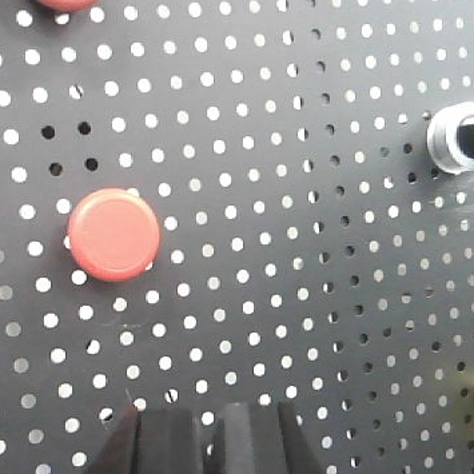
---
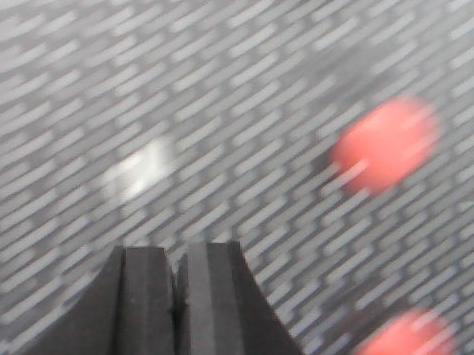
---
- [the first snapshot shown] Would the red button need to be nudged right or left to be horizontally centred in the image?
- Right
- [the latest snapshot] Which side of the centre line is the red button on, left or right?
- Right
